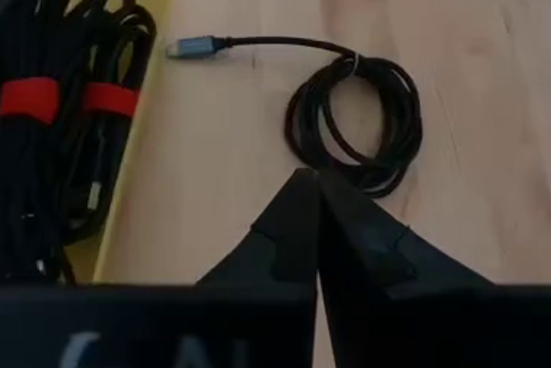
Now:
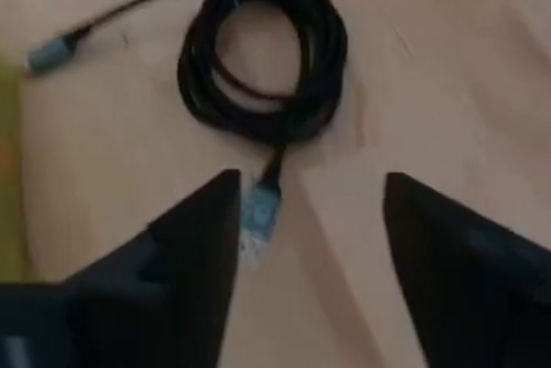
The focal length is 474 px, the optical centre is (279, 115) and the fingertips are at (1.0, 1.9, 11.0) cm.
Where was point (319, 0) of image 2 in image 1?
[413, 102]
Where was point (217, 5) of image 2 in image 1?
[339, 69]
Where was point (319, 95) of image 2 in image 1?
[390, 170]
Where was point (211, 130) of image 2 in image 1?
[299, 162]
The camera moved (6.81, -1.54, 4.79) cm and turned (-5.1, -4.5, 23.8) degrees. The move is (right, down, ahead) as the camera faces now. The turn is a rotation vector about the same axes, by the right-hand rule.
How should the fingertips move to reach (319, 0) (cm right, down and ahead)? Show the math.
Match in image 1: (413, 102)
Lens distortion: small
Without the rotation = (413, 102) rotated by (5.1, 4.5, -23.8) degrees = (429, -3)
Parallax in x = 429 − 319 = 110 px
Pixels from centre = 429 − 279 = 150 px
Depth = (focal length × move right − pixels from centre × move ahead) / parallax = (474 × 6.81 − 150 × 4.79) / 110 = (3227.94 − 718.5) / 110 = 2509.44 / 110 = 22.8 cm
Right of the camera = (x − centre x) × depth / focal length = (319 − 279) × 22.8 / 474 = 1.9 cm
Down from the camera = (y − centre y) × depth / focal length = (0 − 115) × 22.8 / 474 = -5.5 cm
Offset = (right, down, depth) − fingertips = (1.9, -5.5, 22.8) − (1.0, 1.9, 11.0) = (0.9, -7.4, 11.8) cm
Between the fingers? no
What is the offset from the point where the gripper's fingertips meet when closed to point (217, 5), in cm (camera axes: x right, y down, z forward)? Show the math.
Match in image 1: (339, 69)
Lens distortion: small
Without the rotation = (339, 69) rotated by (5.1, 4.5, -23.8) degrees = (344, -2)
Parallax in x = 344 − 217 = 127 px
Pixels from centre = 344 − 279 = 65 px
Depth = (focal length × move right − pixels from centre × move ahead) / parallax = (474 × 6.81 − 65 × 4.79) / 127 = (3227.94 − 311.35) / 127 = 2916.59 / 127 = 23.0 cm
Right of the camera = (x − centre x) × depth / focal length = (217 − 279) × 23.0 / 474 = -3.0 cm
Down from the camera = (y − centre y) × depth / focal length = (5 − 115) × 23.0 / 474 = -5.3 cm
Offset = (right, down, depth) − fingertips = (-3.0, -5.3, 23.0) − (1.0, 1.9, 11.0) = (-4.0, -7.2, 12.0) cm
Between the fingers? no
